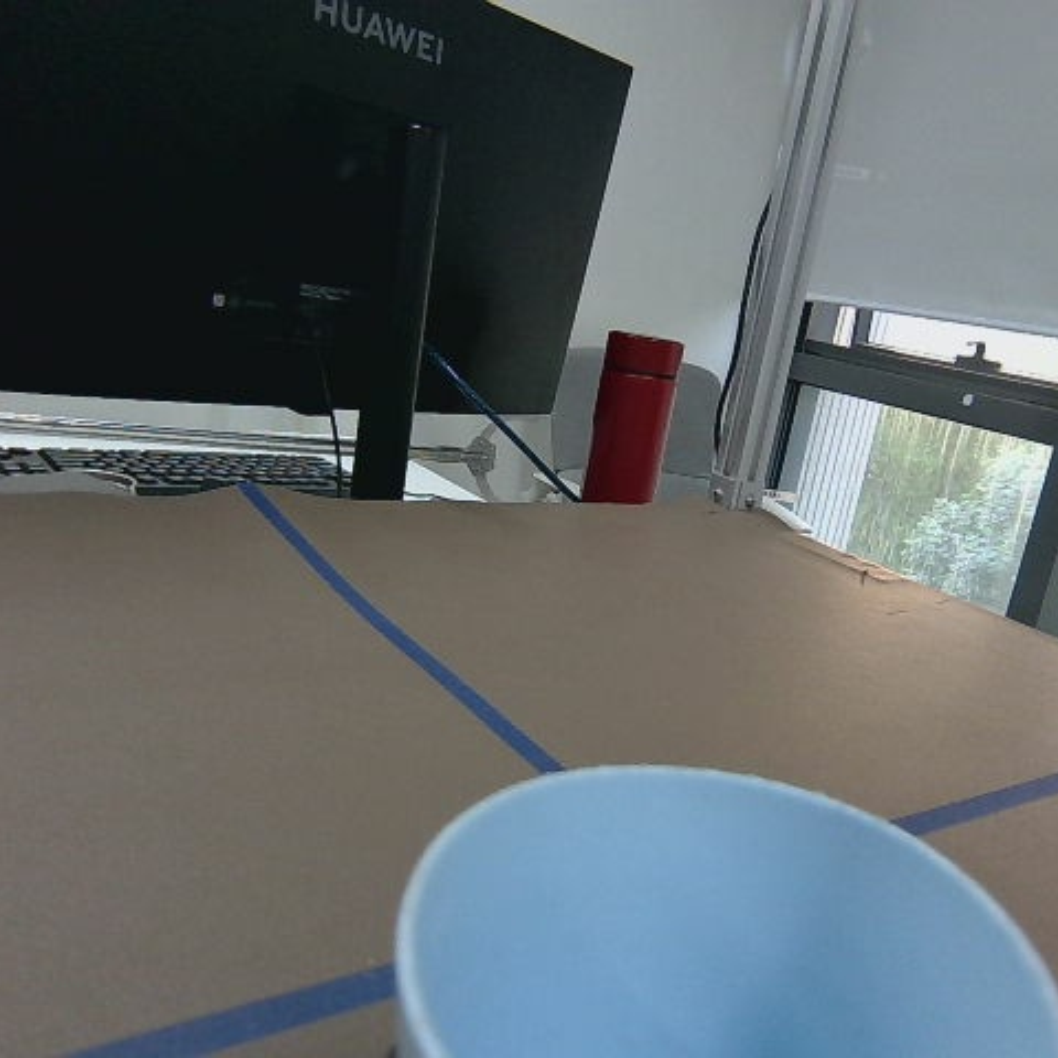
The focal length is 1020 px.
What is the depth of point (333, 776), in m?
0.311
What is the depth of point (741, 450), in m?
0.786
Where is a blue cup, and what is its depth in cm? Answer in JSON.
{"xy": [686, 948], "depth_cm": 19.7}
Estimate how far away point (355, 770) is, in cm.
31.6
